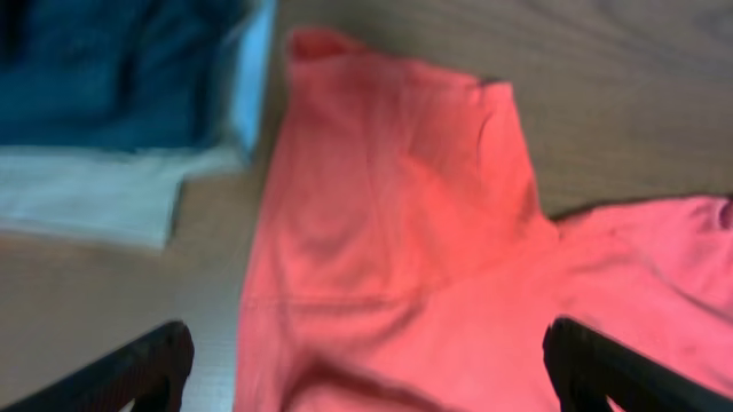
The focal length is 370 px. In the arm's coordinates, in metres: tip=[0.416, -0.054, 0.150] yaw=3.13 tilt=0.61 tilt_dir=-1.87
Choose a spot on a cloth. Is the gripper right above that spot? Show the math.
Cloth: pixel (416, 272)
Where the gripper would land: (322, 284)
Error right in the image ≈ 0.066 m
Error up in the image ≈ 0.008 m
Image right, in the arm's axes = (cos(yaw), sin(yaw)) = (cos(3.13), sin(3.13)) = (-1.000, 0.012)
Image up, in the arm's axes = (-sin(yaw), cos(yaw)) = (-0.012, -1.000)
Move = error right * image right + error up * image up = 0.066 * (-1.000, 0.012) + 0.008 * (-0.012, -1.000) = (-0.066, -0.007) m
Goal = tip + move = (0.416, -0.054) + (-0.066, -0.007) = (0.350, -0.061) m
Distance to move = sqrt((-0.066)^2 + (-0.007)^2) = 0.066 m
Lined up (within 0.02 m)? 0.066 >= 0.02, so no
